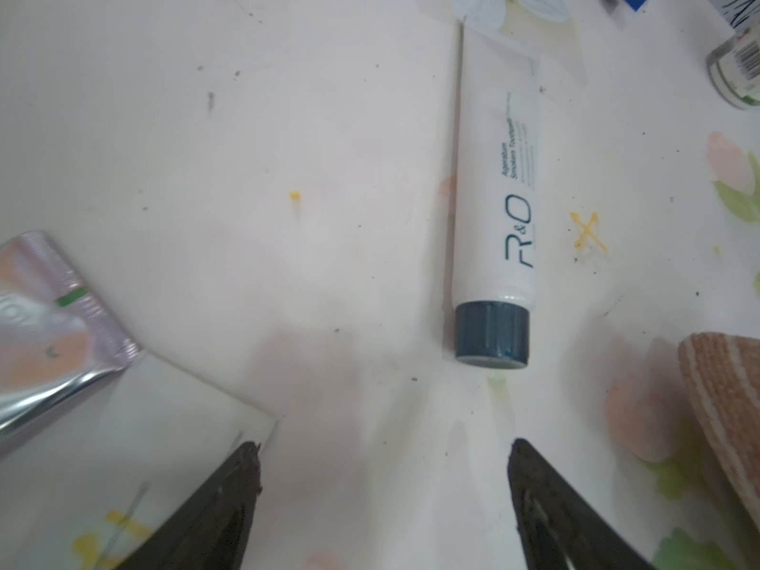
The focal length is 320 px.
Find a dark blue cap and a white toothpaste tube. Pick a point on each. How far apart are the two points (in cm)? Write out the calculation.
Dark blue cap: pixel (491, 324), depth ≈ 12.3 cm
White toothpaste tube: pixel (495, 262), depth ≈ 12.9 cm
Offset across the image ≈ 2.3 cm
Depth offset = 12.9 − 12.3 = 0.6 cm
Straight-line distance = √(offset across the image² + depth offset²) = √(2.3² + 0.6²) = 2.4 cm
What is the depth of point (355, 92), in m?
0.147
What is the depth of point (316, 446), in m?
0.114
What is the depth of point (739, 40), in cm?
23.3
